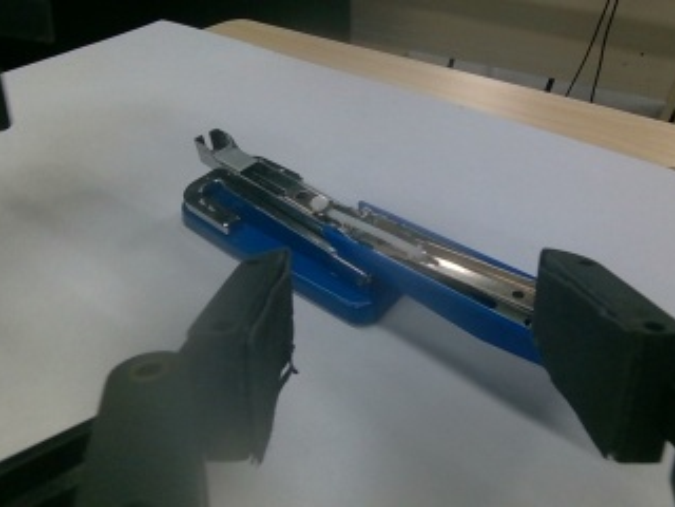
(1) What's the camera's distance to the stapler seen at (349, 239)? Tell me briefly.
Solution: About 18.7 centimetres.
(2) Answer this for the image: the point at (633, 258) closer to the camera than the point at (161, 85)?
Solution: Yep
(3) Estimate depth: the point at (76, 53). Answer in a sentence.
Solution: The depth is 47.6 centimetres.
